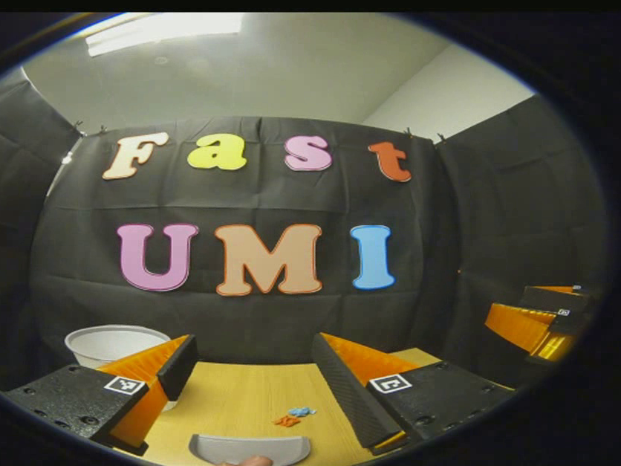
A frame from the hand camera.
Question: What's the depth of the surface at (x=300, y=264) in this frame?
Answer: ~24.7 inches

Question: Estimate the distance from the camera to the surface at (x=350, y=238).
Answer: ~26.7 inches

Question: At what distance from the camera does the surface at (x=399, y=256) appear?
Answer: ~27.7 inches

